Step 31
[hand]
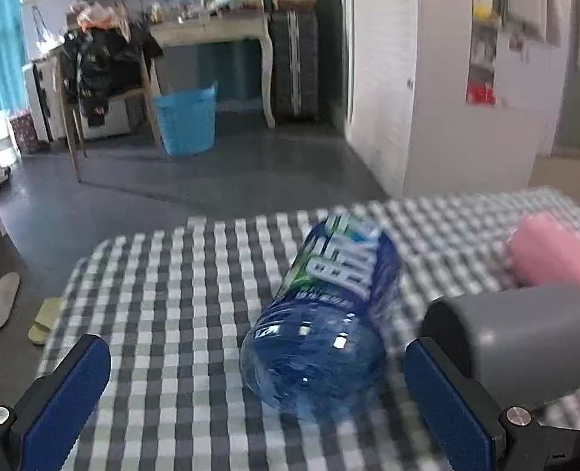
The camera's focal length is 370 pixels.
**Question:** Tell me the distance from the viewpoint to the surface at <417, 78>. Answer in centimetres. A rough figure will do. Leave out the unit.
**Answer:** 102

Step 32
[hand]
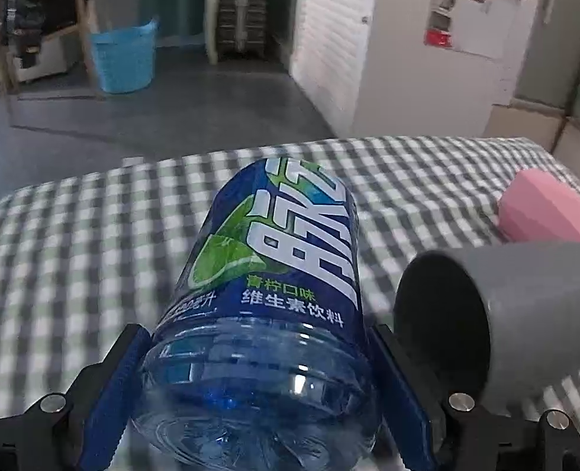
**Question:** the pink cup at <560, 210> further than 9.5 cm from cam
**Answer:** Yes.

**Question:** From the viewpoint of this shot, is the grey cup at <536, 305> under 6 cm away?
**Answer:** No.

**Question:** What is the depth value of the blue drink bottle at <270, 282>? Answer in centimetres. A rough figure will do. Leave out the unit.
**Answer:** 10

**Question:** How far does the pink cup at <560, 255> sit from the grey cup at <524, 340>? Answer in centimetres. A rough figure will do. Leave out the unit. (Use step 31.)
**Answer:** 12

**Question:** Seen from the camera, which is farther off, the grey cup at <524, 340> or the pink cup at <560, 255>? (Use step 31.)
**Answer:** pink cup

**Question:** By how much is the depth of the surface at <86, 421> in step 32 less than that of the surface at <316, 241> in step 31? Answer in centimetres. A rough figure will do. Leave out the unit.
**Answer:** 14

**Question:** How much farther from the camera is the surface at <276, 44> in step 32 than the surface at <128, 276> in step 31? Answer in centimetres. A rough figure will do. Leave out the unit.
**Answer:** 177

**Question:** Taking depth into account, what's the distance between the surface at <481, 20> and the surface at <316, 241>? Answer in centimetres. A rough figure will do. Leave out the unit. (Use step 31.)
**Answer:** 118

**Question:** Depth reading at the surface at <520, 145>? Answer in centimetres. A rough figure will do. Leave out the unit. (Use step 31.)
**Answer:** 119

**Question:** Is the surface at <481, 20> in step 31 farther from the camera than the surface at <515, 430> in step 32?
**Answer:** Yes.

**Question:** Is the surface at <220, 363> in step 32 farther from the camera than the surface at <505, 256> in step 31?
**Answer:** No.

